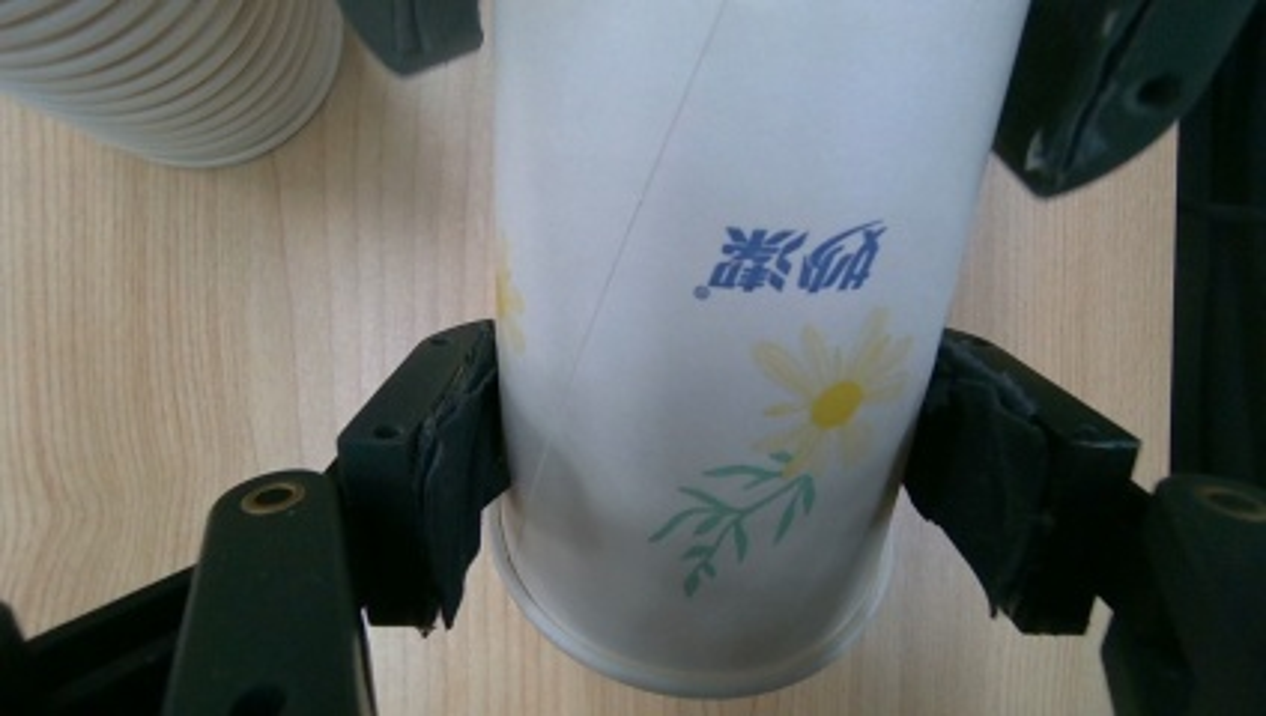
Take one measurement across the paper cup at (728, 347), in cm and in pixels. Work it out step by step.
Physical size ≈ 5.0 cm
Edge pixels: (501, 346), (934, 349)
Apparent size = √((934 − 501)² + (349 − 346)²) = 433 px
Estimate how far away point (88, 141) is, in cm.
16.5
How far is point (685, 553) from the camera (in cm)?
7.5
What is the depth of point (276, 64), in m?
0.14
